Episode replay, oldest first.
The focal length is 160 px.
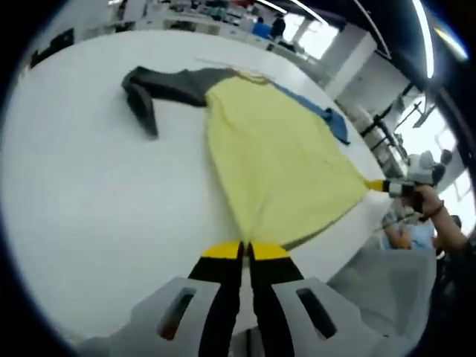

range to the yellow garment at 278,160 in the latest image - 0.243 metres.
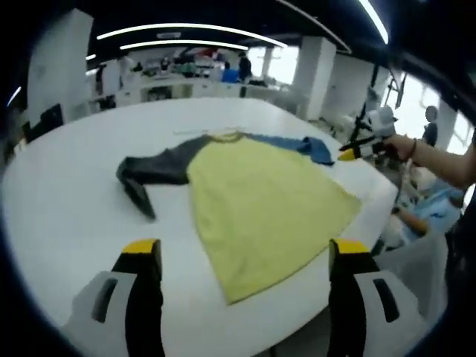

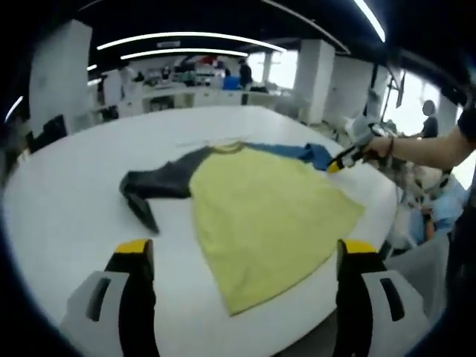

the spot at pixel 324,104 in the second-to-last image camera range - 4.016 metres.
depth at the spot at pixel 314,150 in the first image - 0.311 metres.
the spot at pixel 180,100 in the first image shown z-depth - 0.232 metres.
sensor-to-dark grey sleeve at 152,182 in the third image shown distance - 0.301 metres.
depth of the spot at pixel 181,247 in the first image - 0.130 metres.
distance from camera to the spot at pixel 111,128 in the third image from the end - 0.156 metres.
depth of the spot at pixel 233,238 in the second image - 0.229 metres.
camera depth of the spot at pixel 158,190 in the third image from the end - 0.149 metres.
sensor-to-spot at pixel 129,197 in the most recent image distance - 0.241 metres.
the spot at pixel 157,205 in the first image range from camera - 0.141 metres.
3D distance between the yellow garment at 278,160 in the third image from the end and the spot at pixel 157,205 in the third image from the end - 0.182 metres.
